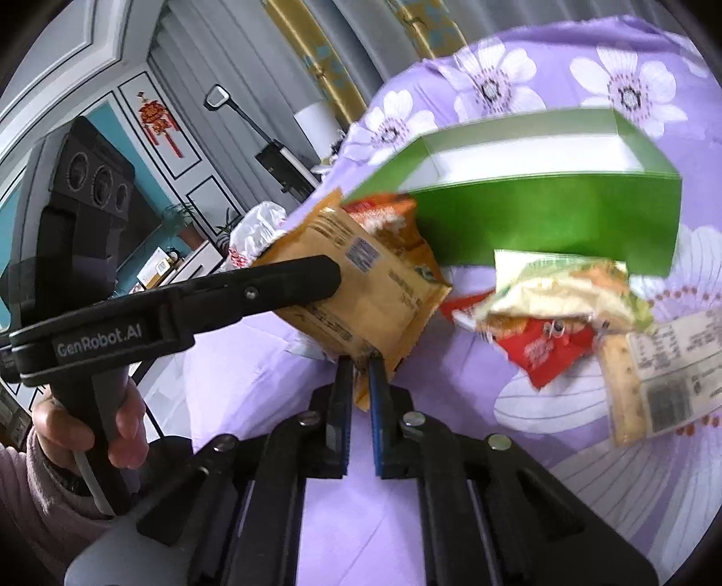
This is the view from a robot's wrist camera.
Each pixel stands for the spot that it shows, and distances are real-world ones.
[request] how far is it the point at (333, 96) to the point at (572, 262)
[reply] 132.7 centimeters.
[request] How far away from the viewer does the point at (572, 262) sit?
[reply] 11.9 centimeters.
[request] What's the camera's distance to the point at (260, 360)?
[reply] 23.9 centimeters.
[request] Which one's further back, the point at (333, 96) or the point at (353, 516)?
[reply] The point at (333, 96).
